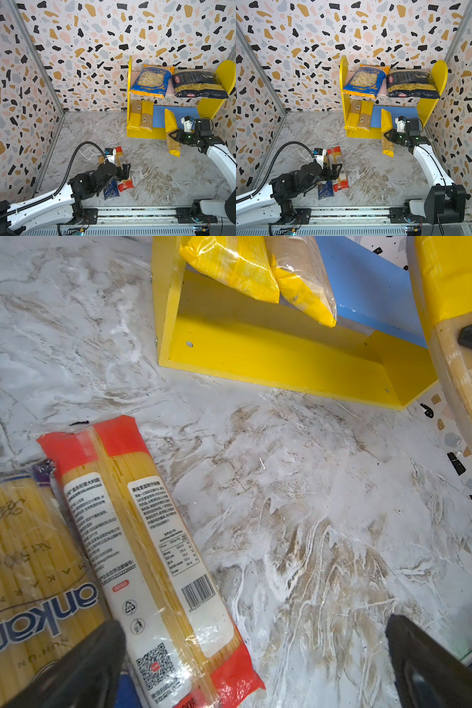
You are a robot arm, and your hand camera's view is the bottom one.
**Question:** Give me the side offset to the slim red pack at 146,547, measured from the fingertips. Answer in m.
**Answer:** left: 0.096

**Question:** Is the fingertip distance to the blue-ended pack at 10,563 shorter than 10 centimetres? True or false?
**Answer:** false

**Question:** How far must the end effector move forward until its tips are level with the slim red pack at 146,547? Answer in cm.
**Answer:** 12.8

